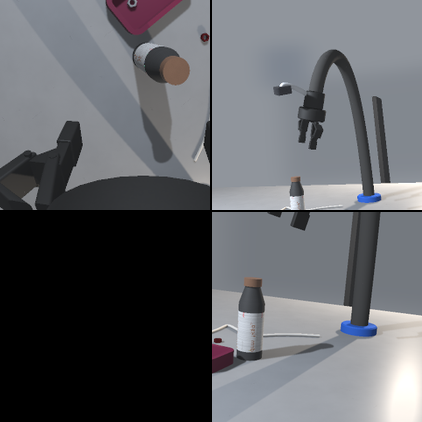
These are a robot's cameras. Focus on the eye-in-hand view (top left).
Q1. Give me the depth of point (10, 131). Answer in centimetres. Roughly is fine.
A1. 41 cm

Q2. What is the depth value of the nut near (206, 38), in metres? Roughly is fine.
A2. 0.38 m

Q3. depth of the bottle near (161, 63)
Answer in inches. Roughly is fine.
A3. 10 in

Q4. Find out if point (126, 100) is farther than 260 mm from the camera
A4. yep

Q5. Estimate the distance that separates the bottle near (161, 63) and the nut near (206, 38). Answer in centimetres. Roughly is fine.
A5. 17 cm

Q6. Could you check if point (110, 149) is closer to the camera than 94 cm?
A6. yep

